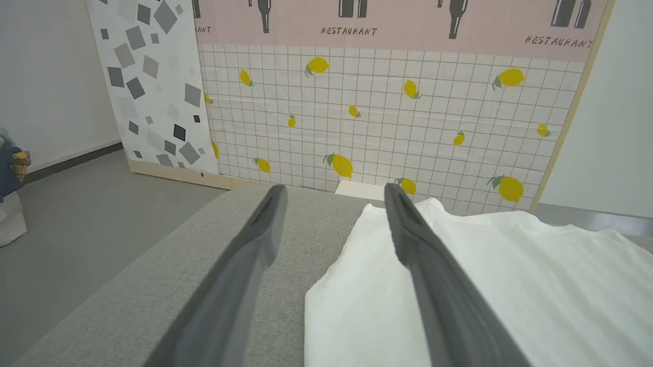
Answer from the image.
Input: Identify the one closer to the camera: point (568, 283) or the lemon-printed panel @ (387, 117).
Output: The closer one is point (568, 283).
